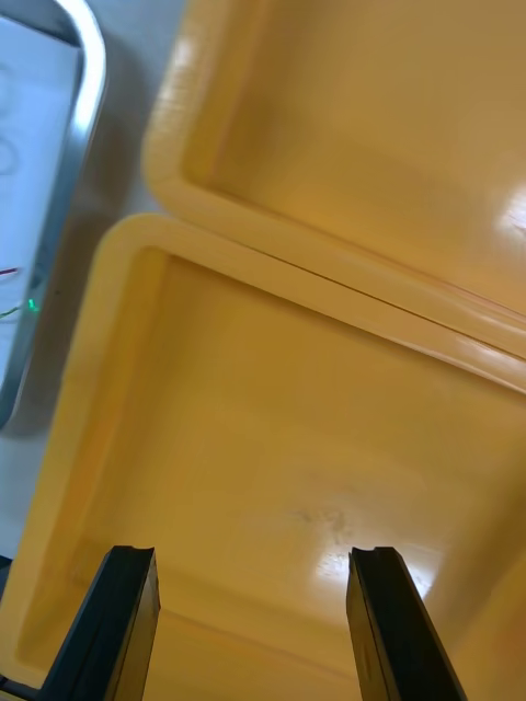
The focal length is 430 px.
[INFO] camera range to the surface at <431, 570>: 12.4 inches
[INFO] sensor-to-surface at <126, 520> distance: 12.3 inches
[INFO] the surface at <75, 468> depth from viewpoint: 9.4 inches
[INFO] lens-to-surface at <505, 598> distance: 12.2 inches
